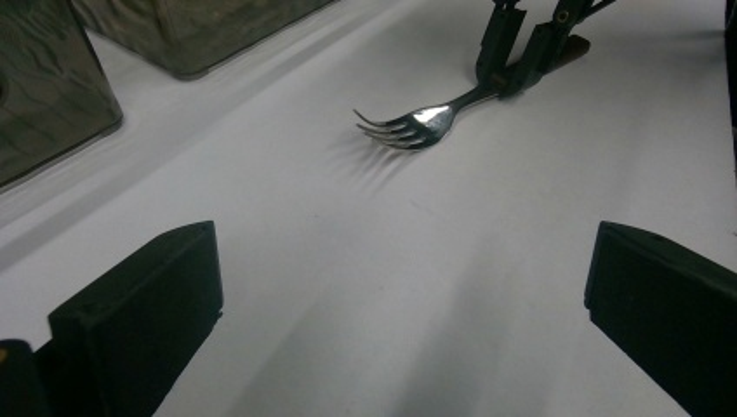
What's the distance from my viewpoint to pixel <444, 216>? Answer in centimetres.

16.1 centimetres.

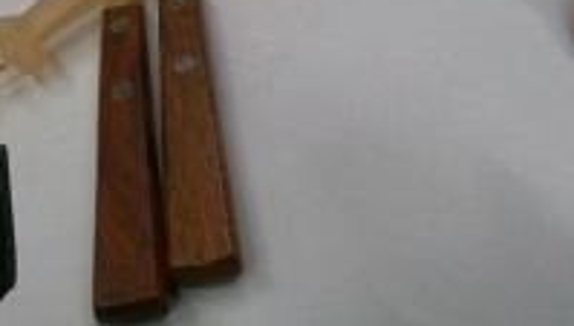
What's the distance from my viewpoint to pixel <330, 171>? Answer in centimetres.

15.7 centimetres.

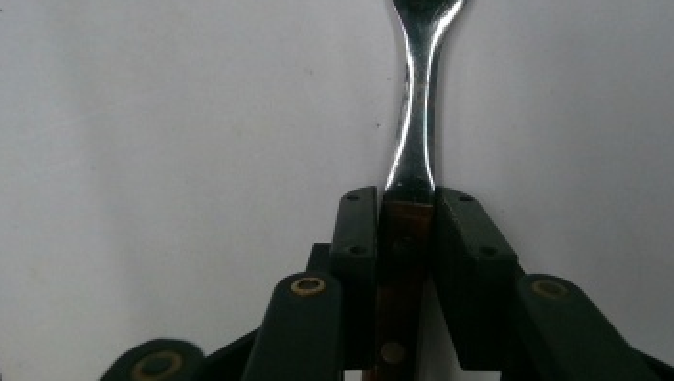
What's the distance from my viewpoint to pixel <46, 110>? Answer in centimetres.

12.0 centimetres.

